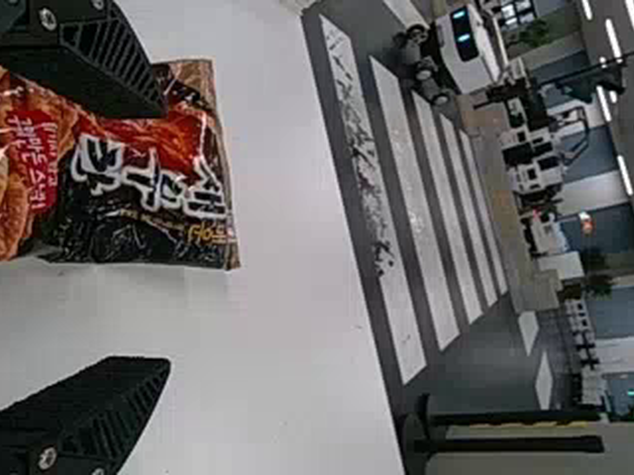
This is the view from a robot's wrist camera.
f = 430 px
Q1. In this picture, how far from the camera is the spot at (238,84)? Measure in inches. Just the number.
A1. 18.1

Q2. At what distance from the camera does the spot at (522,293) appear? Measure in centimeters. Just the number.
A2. 600.8

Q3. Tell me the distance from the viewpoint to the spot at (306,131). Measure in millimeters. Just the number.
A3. 557

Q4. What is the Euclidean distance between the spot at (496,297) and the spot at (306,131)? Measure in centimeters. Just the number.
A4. 500.1

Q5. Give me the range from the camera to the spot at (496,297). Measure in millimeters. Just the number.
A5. 5005

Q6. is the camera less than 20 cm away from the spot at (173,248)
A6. no

